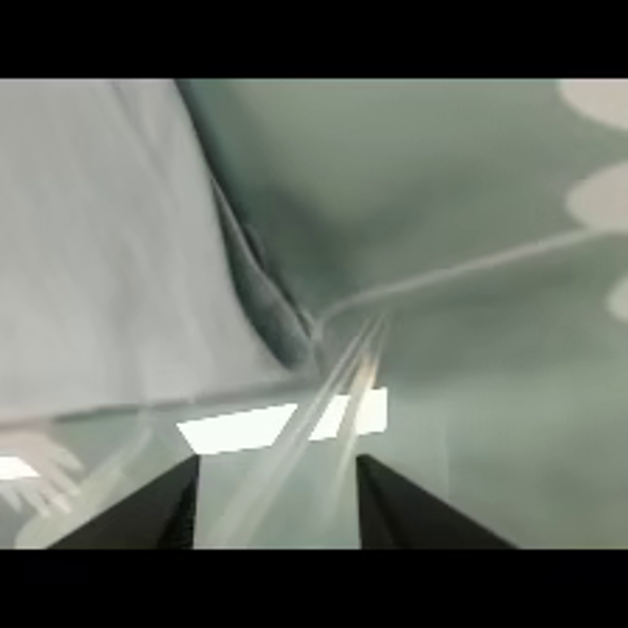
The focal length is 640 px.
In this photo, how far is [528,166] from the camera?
0.139 metres

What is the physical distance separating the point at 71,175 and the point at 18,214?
3.3cm

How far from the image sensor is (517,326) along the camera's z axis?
0.163 meters

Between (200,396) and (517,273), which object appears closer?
(517,273)

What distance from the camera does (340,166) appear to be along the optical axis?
0.520 feet

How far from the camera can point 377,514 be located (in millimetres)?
171

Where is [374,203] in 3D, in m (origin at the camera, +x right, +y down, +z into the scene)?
(0.025, -0.036, 0.160)

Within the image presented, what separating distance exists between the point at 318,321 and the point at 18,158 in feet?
0.353

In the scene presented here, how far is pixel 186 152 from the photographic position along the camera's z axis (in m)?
0.175

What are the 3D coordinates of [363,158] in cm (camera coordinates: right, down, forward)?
(2.2, -4.6, 15.5)

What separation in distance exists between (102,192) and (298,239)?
65 mm

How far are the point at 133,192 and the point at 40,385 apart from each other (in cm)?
12.3

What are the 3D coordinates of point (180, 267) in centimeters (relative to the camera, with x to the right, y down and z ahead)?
(-2.9, -2.6, 20.2)

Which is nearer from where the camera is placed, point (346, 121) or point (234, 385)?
point (346, 121)

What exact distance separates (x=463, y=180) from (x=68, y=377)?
0.182 metres

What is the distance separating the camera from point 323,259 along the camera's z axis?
0.579ft

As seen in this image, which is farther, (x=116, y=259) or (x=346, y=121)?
(x=116, y=259)

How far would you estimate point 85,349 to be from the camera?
249 millimetres

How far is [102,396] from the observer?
0.264 metres

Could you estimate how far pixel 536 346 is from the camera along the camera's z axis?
0.535 feet

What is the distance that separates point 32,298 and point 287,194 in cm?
12.2
